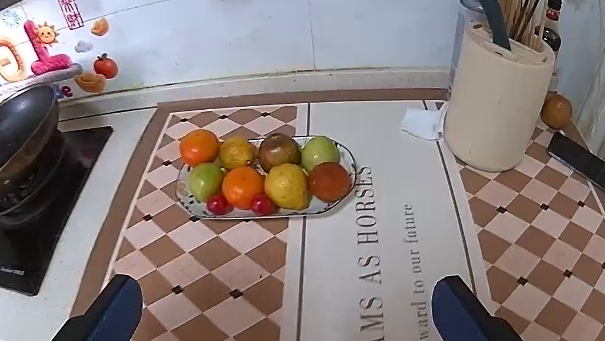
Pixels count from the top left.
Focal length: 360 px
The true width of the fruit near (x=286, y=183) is 2.3 in.
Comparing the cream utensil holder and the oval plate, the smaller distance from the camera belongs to the cream utensil holder.
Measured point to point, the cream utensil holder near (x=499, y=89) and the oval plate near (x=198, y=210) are 18.5 in apart.
